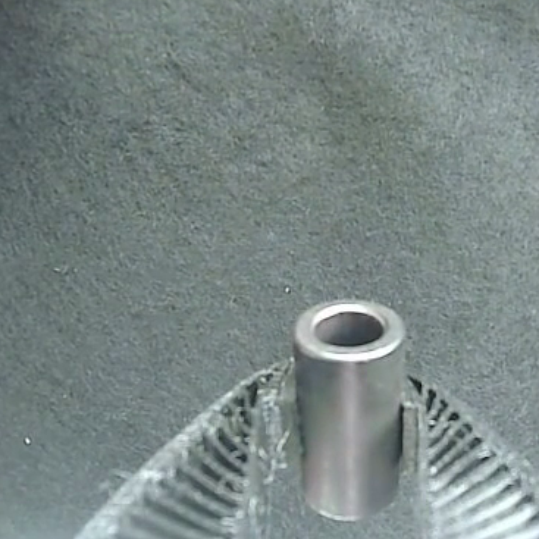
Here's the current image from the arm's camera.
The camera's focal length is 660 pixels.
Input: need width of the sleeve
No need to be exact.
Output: 2cm.
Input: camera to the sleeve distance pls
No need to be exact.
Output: 11cm.
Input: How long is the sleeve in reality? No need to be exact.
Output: 4cm.
